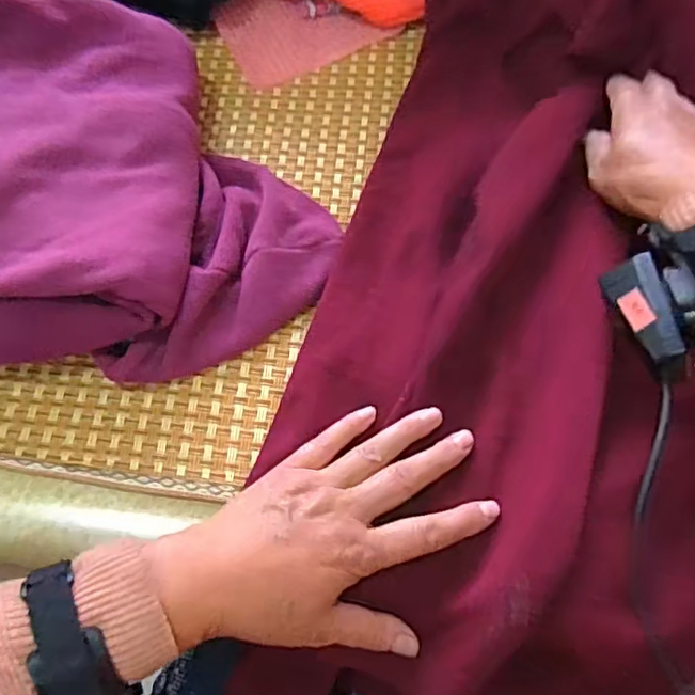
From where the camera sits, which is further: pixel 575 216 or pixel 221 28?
pixel 221 28

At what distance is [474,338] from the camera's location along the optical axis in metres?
0.408

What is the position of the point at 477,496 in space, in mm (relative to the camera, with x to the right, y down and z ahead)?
(75, 91, 379)

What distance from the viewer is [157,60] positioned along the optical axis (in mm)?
456

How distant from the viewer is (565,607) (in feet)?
1.137

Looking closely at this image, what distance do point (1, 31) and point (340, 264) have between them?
0.999 ft

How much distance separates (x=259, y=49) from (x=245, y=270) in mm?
263

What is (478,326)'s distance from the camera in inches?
16.14

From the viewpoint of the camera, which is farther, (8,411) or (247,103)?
(247,103)

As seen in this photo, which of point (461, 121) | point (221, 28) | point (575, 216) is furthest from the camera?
point (221, 28)

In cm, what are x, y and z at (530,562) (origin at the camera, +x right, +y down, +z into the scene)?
(9.8, 12.0, 35.3)

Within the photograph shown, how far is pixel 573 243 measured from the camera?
17.48 inches

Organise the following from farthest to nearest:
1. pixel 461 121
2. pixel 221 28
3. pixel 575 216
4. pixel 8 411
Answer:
pixel 221 28 > pixel 461 121 > pixel 575 216 > pixel 8 411

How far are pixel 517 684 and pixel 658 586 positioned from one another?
93 millimetres

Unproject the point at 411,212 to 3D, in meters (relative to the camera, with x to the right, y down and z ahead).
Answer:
(0.044, -0.101, 0.482)

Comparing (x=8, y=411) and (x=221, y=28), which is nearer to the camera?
(x=8, y=411)

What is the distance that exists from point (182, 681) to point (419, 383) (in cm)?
26.7

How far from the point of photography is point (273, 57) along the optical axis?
0.571 meters

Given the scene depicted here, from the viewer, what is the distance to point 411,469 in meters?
0.368

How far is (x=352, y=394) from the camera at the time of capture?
0.406 meters

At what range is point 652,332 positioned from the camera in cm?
36.3

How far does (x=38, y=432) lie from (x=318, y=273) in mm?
227

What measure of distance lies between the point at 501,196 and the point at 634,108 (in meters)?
0.101
